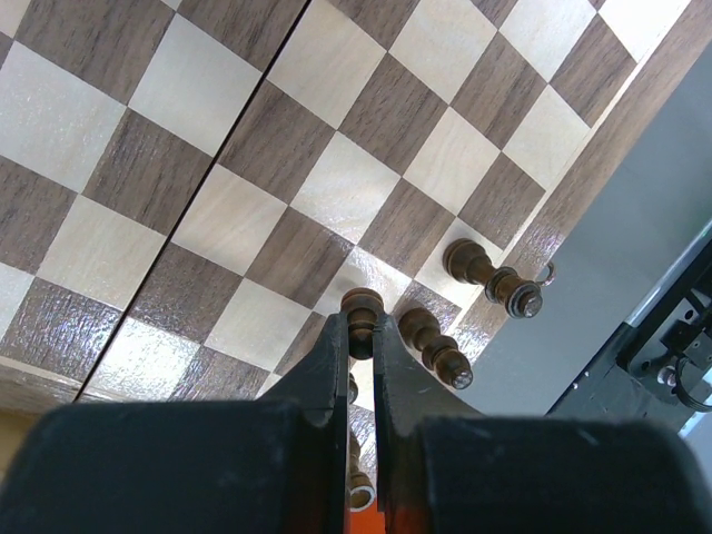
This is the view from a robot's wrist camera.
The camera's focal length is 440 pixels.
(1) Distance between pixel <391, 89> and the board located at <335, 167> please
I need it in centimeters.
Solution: 3.3 cm
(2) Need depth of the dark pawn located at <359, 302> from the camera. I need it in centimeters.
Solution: 15.2 cm
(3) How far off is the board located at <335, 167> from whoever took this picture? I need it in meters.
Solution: 0.152 m
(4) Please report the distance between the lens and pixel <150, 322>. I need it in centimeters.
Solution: 15.2 cm
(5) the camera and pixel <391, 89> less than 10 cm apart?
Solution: no
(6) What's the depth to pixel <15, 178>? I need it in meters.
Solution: 0.126 m
